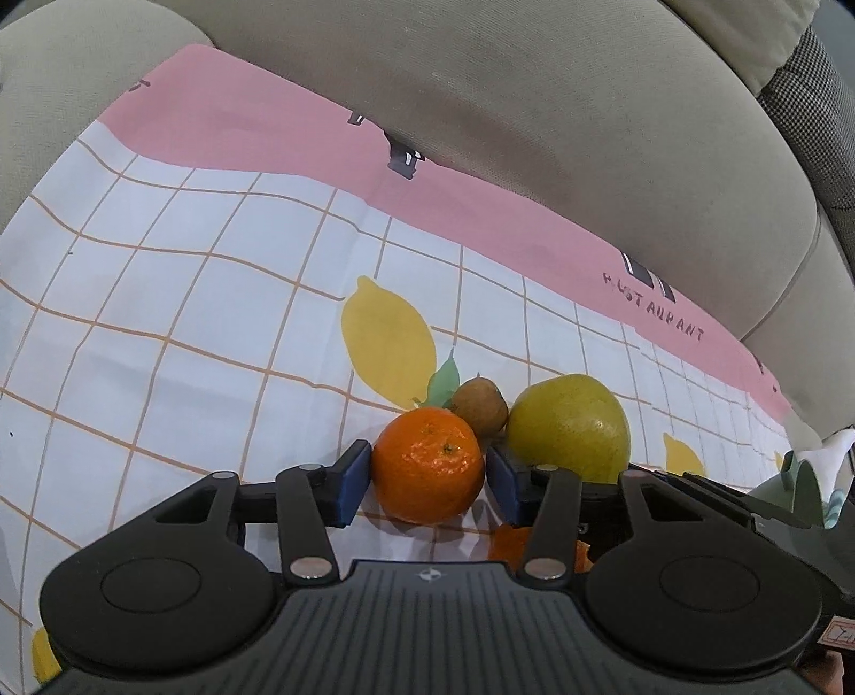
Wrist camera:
The straight-line distance between the small brown kiwi located at <479, 404> and the large yellow-green fruit located at <568, 421> is 4 centimetres.
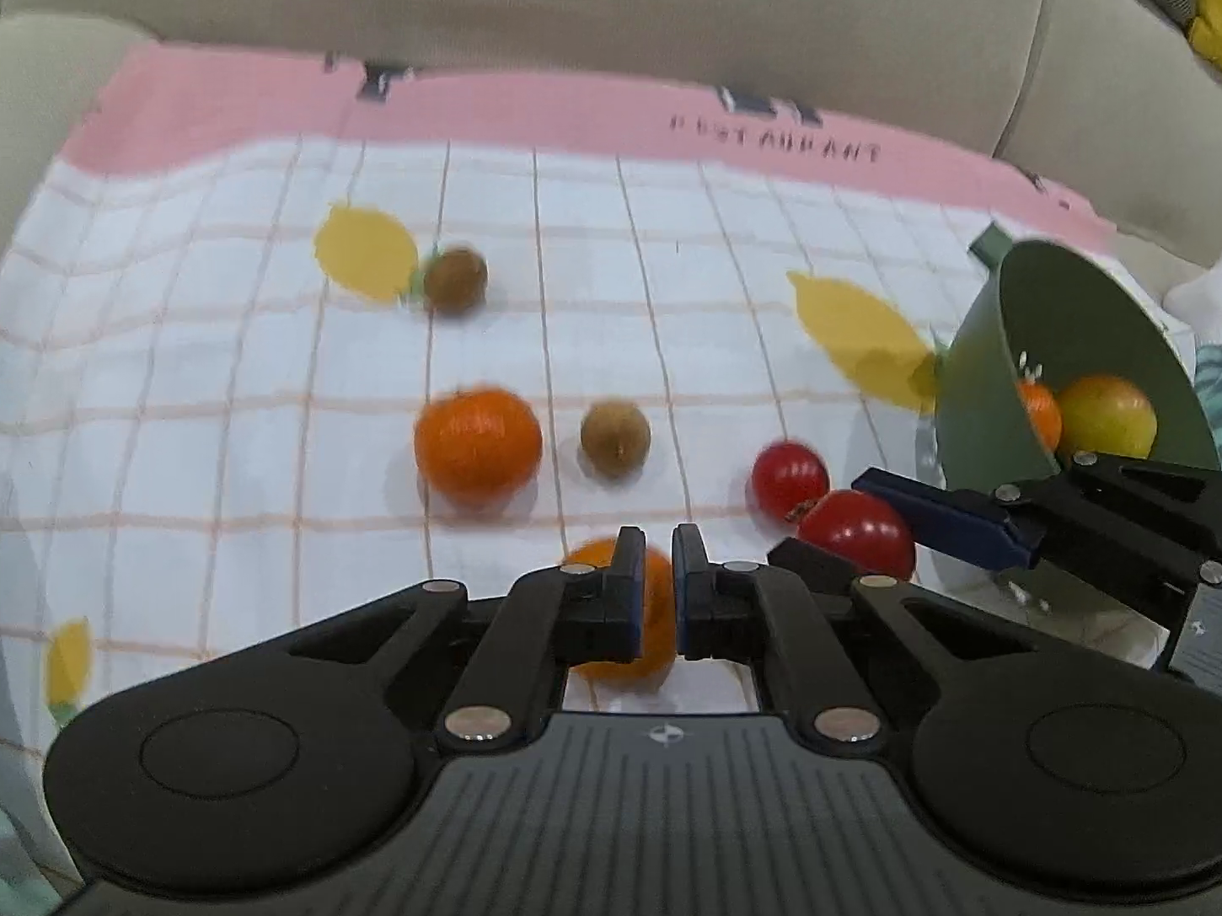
The straight-line distance between the tomato located at <855, 526> and the orange located at <476, 441> is 11 centimetres.
